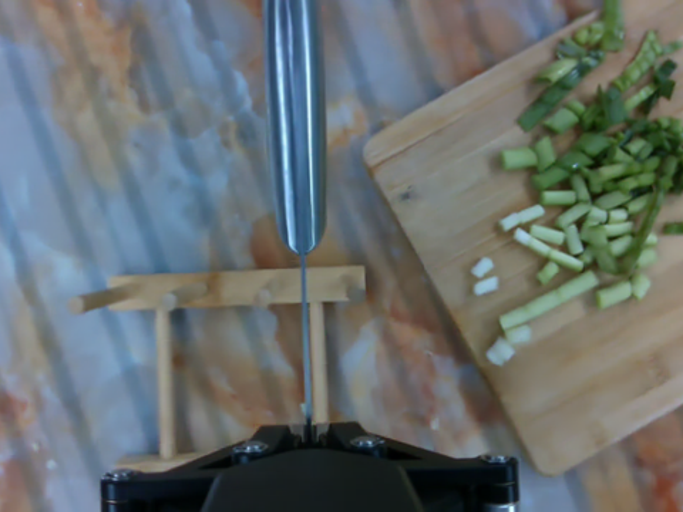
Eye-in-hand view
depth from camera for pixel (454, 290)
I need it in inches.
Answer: 15.7 inches
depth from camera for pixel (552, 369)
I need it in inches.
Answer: 15.8 inches
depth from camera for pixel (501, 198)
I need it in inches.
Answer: 15.7 inches
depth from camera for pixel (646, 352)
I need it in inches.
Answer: 15.9 inches
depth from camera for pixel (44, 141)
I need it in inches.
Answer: 15.8 inches
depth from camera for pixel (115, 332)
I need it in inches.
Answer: 15.9 inches
